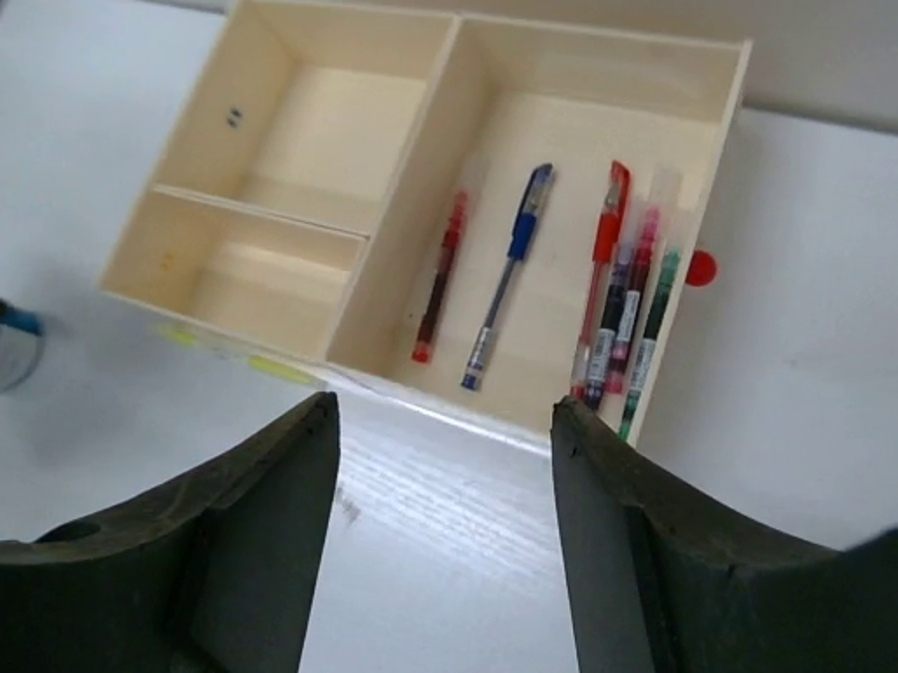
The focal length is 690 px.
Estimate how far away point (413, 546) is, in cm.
39.0
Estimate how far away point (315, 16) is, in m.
0.453
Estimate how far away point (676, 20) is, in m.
0.373
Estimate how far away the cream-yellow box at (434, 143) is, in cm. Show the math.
Actual size ≈ 22.1 cm
Edge pixels: (364, 372), (474, 14)
Size in the image = √((474 - 364)² + (372 - 14)²) = 375 px
Depth = focal length × actual size / size in the image = 690 × 22.1 / 375 = 40.7 cm
